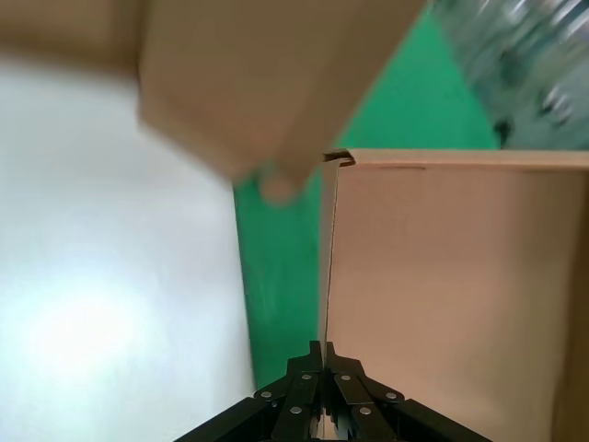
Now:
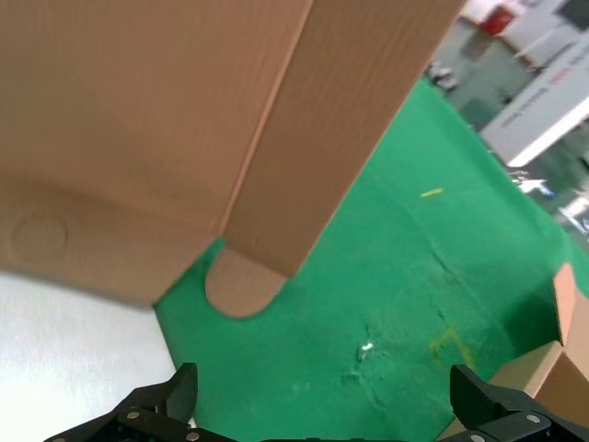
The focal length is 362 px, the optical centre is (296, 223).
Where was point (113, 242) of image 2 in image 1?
[223, 153]
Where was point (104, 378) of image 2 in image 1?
[207, 206]
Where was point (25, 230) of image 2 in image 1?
[190, 138]
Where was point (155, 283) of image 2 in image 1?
[237, 177]
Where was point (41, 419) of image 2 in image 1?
[183, 209]
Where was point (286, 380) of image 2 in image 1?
[284, 240]
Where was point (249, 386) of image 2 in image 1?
[266, 235]
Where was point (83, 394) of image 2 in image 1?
[198, 208]
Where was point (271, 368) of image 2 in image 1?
[278, 233]
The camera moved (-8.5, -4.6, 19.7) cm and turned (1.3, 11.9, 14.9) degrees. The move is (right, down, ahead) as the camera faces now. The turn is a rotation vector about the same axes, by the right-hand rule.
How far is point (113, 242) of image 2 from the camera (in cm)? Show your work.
Same point in image 1: (223, 153)
Lens distortion: small
With the camera's turn undone = (223, 153) rotated by (-1.3, -11.9, -14.9) degrees = (125, 189)
Disparity in y = 189 - 242 = -53 px
Pixels from centre = 189 - 223 = -34 px
Depth = (focal length × move down - pixels from centre × move ahead) / disparity = (362 × (-4.6) - (-34) × 19.7) / (-53) = (-1665.2 - (-669.8)) / (-53) = -995.4 / (-53) = 18.8 cm
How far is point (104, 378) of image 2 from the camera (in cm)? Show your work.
Same point in image 1: (207, 206)
Lens distortion: small
With the camera's turn undone = (207, 206) rotated by (-1.3, -11.9, -14.9) degrees = (122, 249)
Disparity in y = 249 - 378 = -129 px
Pixels from centre = 249 - 223 = 26 px
Depth = (focal length × move down - pixels from centre × move ahead) / disparity = (362 × (-4.6) - 26 × 19.7) / (-129) = (-1665.2 - 512.2) / (-129) = -2177.4 / (-129) = 16.9 cm
